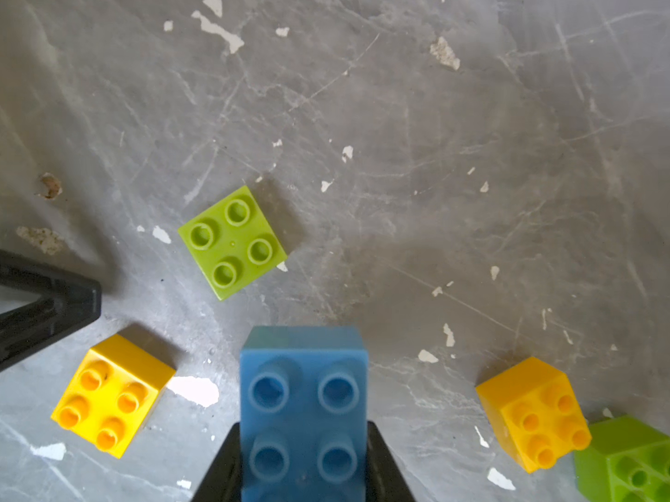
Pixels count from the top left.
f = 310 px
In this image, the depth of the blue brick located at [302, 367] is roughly 3.1in.
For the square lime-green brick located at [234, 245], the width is 1.2in.
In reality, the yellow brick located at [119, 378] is 1.2in wide.
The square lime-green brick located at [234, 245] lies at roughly 4.8in from the camera.
